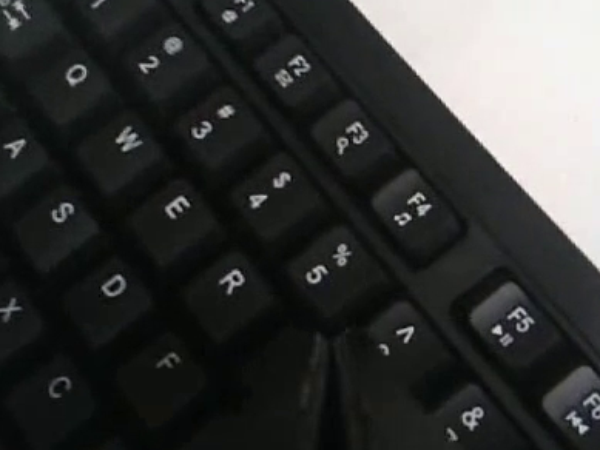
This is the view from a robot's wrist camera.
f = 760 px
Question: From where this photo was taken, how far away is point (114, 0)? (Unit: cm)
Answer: Roughly 16.4cm.

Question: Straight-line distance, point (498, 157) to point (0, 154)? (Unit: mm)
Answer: Roughly 106mm.

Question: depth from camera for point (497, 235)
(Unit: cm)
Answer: Roughly 14.4cm.

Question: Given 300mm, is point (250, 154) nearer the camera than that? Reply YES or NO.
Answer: YES.

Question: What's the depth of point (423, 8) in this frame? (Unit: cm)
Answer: Roughly 17.9cm.

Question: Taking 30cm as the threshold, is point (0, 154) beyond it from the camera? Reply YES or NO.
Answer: NO.

